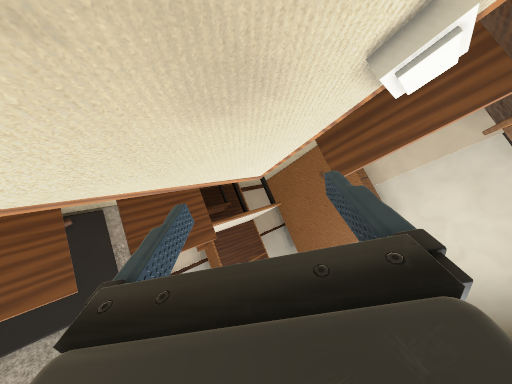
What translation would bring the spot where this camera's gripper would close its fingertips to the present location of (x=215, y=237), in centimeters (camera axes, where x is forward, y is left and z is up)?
(103.4, 25.3, -28.0)

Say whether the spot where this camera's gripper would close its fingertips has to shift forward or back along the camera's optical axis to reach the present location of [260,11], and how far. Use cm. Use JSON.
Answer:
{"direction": "forward", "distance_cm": 3.5}

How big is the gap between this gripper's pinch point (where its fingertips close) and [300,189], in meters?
3.52

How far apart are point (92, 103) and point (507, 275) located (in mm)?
3944

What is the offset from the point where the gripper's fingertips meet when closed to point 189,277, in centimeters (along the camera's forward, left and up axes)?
(-8.7, 2.2, -2.4)

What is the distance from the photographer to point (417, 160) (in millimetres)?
2659

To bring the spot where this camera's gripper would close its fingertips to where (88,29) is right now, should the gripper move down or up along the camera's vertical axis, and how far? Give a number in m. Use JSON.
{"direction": "up", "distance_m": 0.134}

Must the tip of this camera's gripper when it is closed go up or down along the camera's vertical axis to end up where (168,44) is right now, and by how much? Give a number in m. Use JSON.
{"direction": "up", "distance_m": 0.148}

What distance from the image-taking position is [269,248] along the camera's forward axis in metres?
3.75

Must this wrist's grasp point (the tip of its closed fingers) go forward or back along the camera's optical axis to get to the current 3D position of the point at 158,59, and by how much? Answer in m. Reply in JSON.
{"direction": "forward", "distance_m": 0.039}

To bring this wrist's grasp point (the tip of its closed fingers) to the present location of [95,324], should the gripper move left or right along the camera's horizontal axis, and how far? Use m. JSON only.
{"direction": "left", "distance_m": 0.048}

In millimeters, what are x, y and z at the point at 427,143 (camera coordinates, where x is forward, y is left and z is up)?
(2563, -2322, 657)

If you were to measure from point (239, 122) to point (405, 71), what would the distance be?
11.10 inches

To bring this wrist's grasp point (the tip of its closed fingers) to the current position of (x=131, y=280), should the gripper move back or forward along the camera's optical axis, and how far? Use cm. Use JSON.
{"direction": "back", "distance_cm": 6.3}

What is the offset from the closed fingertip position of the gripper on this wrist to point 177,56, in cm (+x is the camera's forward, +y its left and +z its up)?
(4.4, 8.1, 14.6)

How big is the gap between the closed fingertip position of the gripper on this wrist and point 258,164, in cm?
47.2

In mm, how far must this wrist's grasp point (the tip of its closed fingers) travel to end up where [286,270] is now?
96

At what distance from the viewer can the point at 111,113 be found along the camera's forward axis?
22.8cm

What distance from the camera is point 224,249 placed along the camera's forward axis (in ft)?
8.55

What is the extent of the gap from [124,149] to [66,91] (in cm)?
11.7
